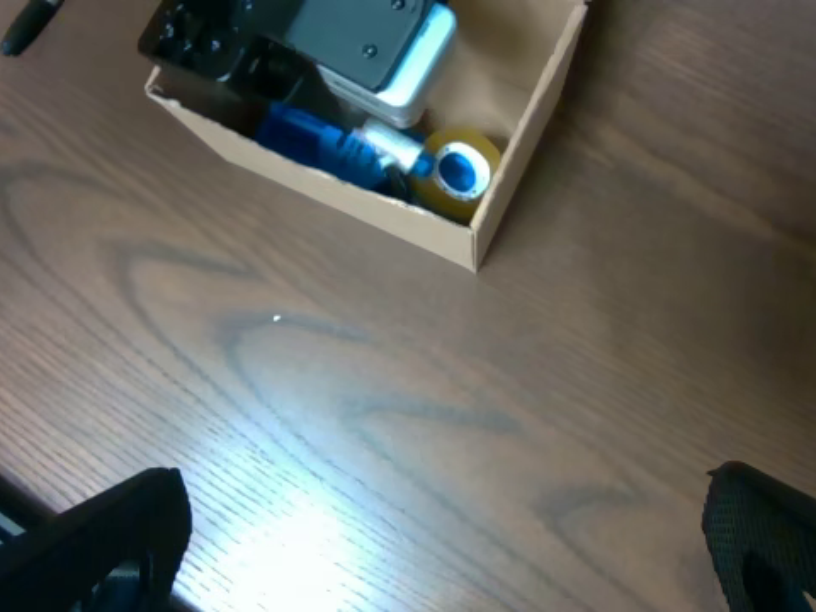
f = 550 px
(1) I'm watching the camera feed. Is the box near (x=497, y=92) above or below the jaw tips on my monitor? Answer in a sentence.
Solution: The box near (x=497, y=92) appears above the jaw tips in the picture.
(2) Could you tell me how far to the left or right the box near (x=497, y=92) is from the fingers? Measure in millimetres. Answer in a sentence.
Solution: The sideways correction needed to align the end effector with the box near (x=497, y=92) is 36 mm to the right.
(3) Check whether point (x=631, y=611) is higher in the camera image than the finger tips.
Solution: No.
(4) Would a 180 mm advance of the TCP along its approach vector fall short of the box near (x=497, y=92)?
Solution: yes
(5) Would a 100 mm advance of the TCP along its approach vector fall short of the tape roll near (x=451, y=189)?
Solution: yes
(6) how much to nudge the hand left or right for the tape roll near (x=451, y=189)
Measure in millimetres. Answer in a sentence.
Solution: The side offset from the fingertips to the tape roll near (x=451, y=189) works out to 5 mm to the right.
